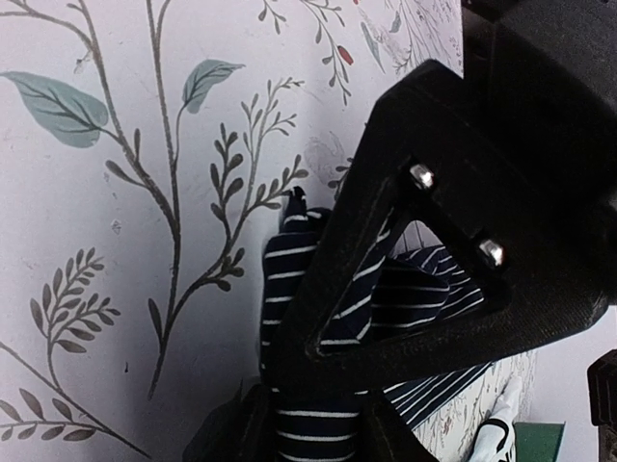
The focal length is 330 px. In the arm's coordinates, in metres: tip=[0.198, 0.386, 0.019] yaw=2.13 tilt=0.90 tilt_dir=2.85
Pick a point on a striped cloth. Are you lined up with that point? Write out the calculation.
Striped cloth: at (397, 295)
Where the gripper would land if it went straight down: (287, 385)
Gap right in the image: about 0.032 m
Gap up in the image: about 0.030 m
Image right, in the arm's axes = (cos(yaw), sin(yaw)) = (cos(2.13), sin(2.13)) = (-0.531, 0.848)
Image up, in the arm's axes = (-sin(yaw), cos(yaw)) = (-0.848, -0.531)
Move = gap right * image right + gap up * image up = 0.032 * (-0.531, 0.848) + 0.030 * (-0.848, -0.531) = (-0.042, 0.011) m
New position = tip + move = (0.198, 0.386) + (-0.042, 0.011) = (0.156, 0.397) m
Distance to move = sqrt((-0.042)^2 + 0.011^2) = 0.043 m
Lined up (within 0.02 m)? 0.043 >= 0.02, so no
